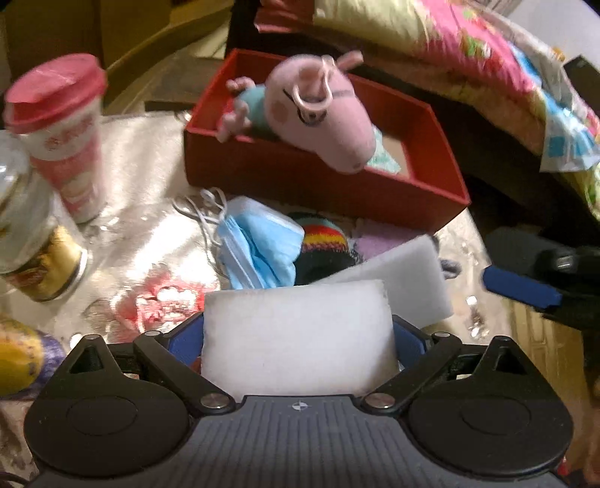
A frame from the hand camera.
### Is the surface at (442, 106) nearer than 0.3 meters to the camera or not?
no

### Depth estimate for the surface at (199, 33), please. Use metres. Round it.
roughly 0.77 meters

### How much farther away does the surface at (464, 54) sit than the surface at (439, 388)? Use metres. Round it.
roughly 0.25 meters

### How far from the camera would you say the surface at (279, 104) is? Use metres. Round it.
roughly 0.18 meters

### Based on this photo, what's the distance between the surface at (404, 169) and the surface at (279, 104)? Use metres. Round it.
roughly 0.22 meters

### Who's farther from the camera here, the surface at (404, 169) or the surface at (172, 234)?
the surface at (404, 169)

